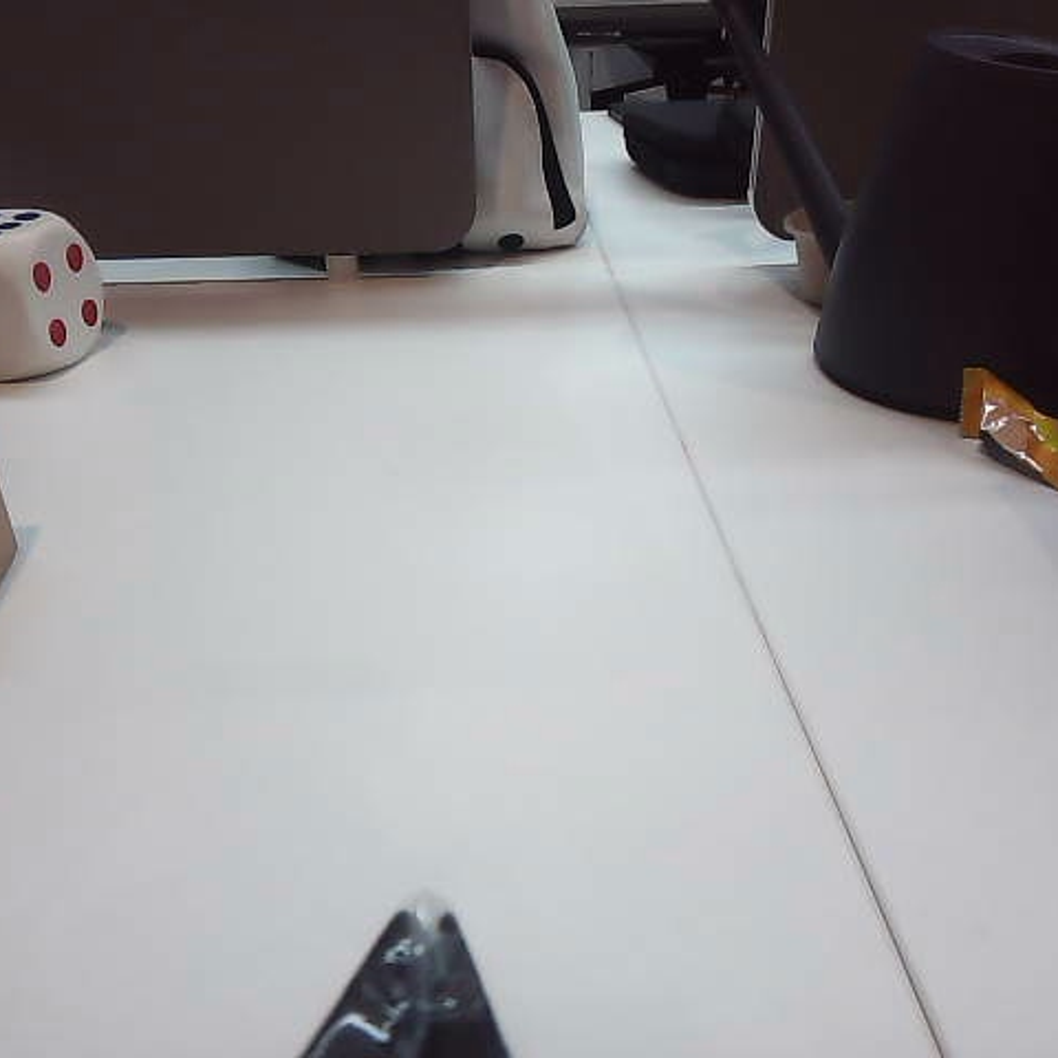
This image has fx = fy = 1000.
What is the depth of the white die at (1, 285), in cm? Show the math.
Actual size ≈ 10.1 cm
Edge pixels: (1, 210), (1, 380)
Size in the image = 380 − 210 = 170 px
Depth = focal length × actual size / size in the image = 1000 × 10.1 / 170 = 59.4 cm
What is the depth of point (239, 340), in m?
0.638
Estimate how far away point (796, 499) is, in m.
0.454
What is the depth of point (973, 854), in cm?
28.1
